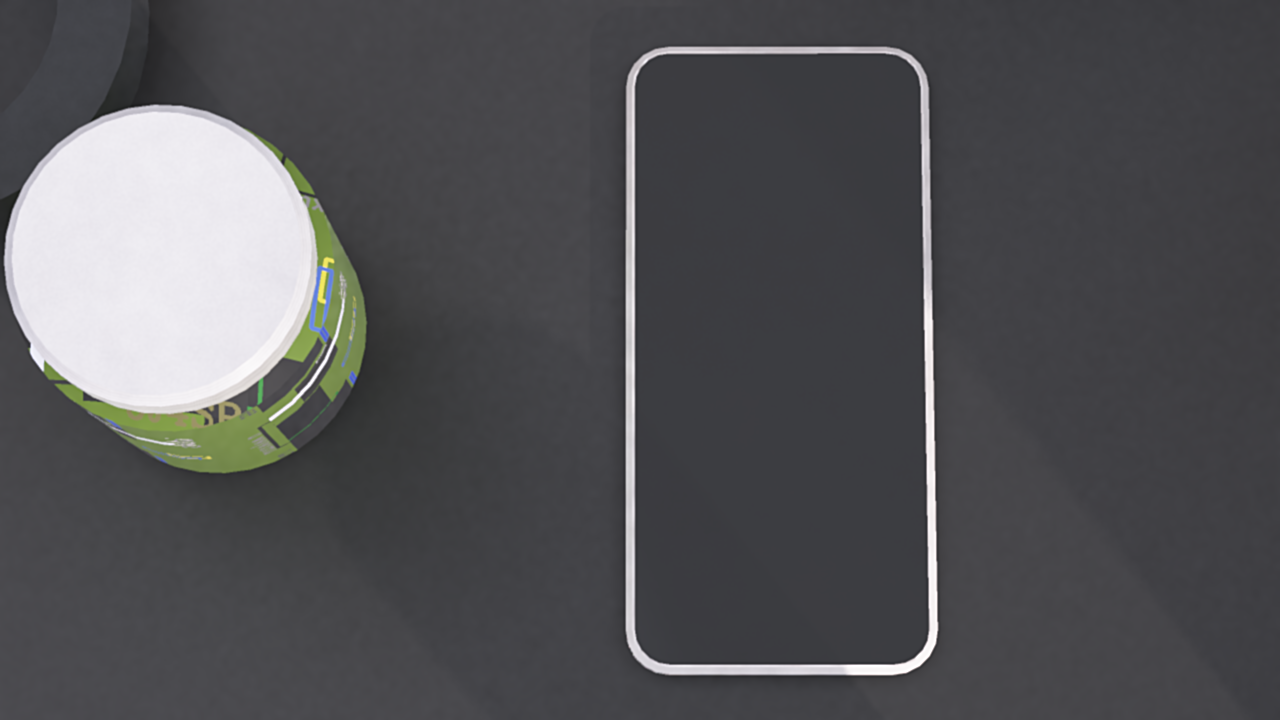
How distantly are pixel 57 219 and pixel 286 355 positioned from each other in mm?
55

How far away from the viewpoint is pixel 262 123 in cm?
70.5

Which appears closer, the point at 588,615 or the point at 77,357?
the point at 77,357

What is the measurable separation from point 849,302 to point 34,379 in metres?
0.197

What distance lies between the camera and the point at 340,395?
0.678m

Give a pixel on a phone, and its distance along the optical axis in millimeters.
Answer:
(779, 362), 687 millimeters

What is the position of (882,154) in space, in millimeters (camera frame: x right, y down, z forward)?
(58, -49, 695)

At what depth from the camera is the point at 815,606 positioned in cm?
67.8

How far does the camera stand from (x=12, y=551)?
2.258ft

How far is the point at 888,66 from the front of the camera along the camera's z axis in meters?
0.698

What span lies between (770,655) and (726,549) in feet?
0.088

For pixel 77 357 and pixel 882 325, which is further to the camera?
pixel 882 325

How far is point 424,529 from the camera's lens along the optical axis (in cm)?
68.9

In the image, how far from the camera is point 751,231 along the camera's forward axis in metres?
0.692

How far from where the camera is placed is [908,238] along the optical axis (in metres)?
0.692

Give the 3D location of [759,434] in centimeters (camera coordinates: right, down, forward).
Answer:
(2.8, 1.8, 68.4)

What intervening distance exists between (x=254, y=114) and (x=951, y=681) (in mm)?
217
